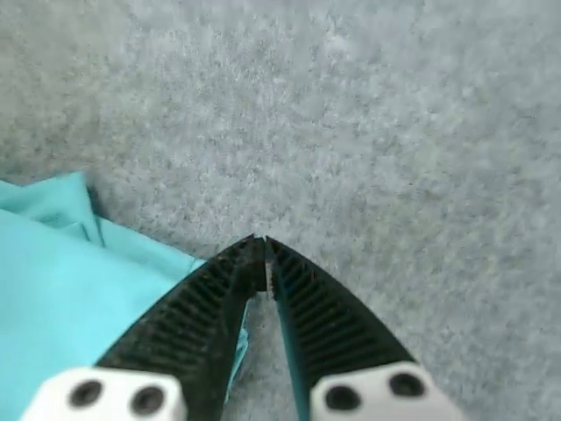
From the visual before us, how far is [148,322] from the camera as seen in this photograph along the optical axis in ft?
0.311

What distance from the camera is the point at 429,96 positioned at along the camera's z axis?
0.665 feet

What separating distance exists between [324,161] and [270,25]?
0.234ft

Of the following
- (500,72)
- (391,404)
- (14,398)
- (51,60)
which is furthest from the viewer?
(500,72)

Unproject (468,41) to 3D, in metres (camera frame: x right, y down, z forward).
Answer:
(0.099, -0.084, 0.206)

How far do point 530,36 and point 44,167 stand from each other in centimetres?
25.2

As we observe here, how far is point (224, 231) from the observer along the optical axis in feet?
0.620

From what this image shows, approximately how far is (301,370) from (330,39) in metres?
0.164

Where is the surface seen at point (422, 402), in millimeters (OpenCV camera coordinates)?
(27, 36, 73)

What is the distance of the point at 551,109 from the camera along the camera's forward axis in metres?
0.212

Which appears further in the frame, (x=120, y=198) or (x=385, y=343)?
(x=120, y=198)

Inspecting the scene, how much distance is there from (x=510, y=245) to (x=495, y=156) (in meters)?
0.047

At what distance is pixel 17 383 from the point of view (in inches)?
6.35

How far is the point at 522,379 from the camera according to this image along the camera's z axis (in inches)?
8.19

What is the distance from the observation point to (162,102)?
0.616ft

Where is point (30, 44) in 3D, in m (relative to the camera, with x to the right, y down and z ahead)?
(-0.113, -0.074, 0.182)

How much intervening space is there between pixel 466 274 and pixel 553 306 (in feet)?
0.175

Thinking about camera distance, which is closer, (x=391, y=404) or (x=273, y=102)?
(x=391, y=404)

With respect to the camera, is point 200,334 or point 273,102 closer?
point 200,334

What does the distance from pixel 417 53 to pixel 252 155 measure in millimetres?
99

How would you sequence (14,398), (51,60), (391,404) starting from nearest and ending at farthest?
1. (391,404)
2. (14,398)
3. (51,60)

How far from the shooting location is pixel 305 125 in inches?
7.68

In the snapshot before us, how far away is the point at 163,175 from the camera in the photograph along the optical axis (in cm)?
18.7
